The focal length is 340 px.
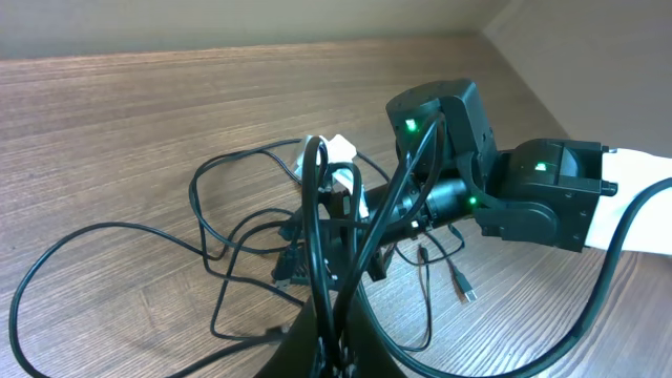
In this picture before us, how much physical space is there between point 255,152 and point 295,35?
0.840 feet

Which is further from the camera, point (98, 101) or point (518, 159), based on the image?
point (98, 101)

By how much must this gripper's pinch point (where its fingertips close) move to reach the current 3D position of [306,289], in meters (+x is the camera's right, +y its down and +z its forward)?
(-0.032, 0.075, 0.276)

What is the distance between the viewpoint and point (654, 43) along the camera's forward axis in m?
0.694

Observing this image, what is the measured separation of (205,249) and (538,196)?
0.991 ft

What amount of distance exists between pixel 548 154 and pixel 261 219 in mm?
286

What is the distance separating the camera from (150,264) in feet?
1.049

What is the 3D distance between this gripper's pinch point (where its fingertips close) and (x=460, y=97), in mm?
205

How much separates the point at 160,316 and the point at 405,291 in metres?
0.275

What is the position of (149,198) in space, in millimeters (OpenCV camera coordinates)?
(-192, 9, 347)

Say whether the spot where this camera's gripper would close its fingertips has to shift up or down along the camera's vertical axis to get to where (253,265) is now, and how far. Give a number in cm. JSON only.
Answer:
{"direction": "down", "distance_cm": 4.6}

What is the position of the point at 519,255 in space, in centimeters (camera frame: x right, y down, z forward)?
(29.7, 10.7, 55.0)

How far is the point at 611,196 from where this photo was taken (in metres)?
0.220

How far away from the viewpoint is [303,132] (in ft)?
1.569

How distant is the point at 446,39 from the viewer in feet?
2.659

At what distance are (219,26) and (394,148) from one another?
1.019ft

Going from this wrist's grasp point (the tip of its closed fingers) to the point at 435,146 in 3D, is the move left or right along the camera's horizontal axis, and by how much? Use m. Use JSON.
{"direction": "right", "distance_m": 0.078}

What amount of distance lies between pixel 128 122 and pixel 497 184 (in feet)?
1.252

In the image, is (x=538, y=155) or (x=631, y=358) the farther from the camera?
(x=631, y=358)

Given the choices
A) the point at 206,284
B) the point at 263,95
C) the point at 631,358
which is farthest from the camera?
the point at 631,358

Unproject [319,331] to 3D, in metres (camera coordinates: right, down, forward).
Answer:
(-0.004, 0.030, 0.072)

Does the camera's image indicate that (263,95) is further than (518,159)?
Yes

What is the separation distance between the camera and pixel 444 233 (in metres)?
0.503

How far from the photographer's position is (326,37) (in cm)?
61.0

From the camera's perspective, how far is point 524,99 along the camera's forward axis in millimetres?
839

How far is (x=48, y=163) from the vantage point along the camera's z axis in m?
0.323

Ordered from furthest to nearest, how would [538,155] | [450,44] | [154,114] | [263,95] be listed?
[450,44] > [263,95] > [154,114] > [538,155]
